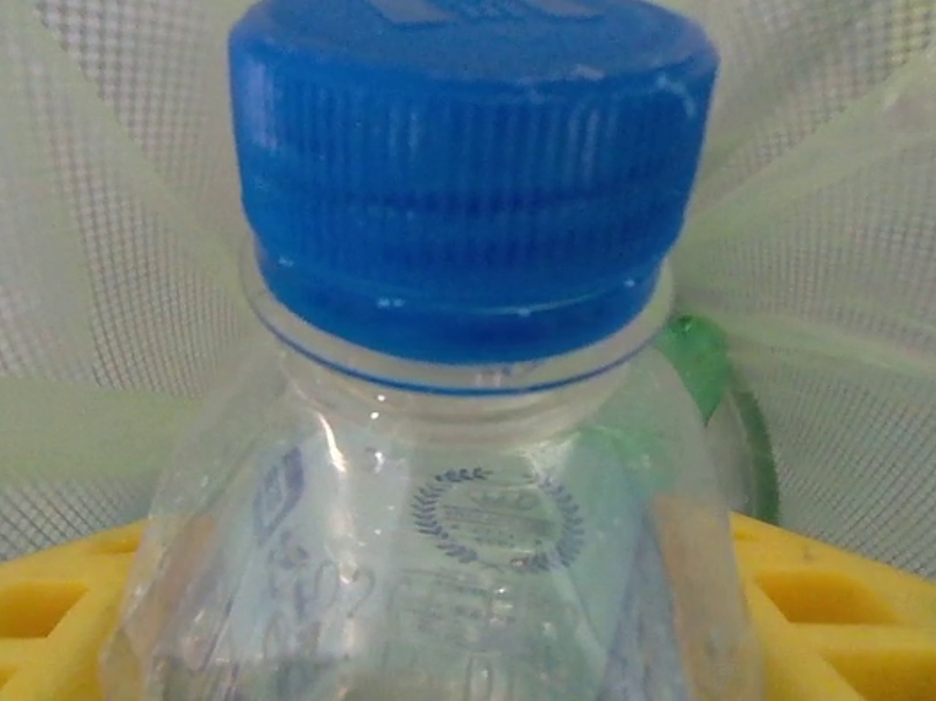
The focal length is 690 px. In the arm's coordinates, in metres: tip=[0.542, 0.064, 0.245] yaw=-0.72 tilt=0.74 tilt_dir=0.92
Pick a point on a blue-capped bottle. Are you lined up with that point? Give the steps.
Blue-capped bottle: pixel (459, 505)
Spot straight below the gripper: (420, 538)
Offset right in the image ≈ 0.005 m
Offset up in the image ≈ 0.005 m
Image right, in the arm's axes = (cos(yaw), sin(yaw)) = (cos(-0.72), sin(-0.72)) = (0.752, -0.659)
Image up, in the arm's axes = (-sin(yaw), cos(yaw)) = (0.659, 0.752)
Move = offset right × image right + offset up × image up = 0.005 × (0.752, -0.659) + 0.005 × (0.659, 0.752) = (0.007, 0.000) m
Target = tip + move = (0.542, 0.064) + (0.007, 0.000) = (0.549, 0.064) m
Length of the move = √(0.007² + 0.000²) = 0.007 m
Lined up (within 0.02 m)? 0.007 < 0.02, so yes
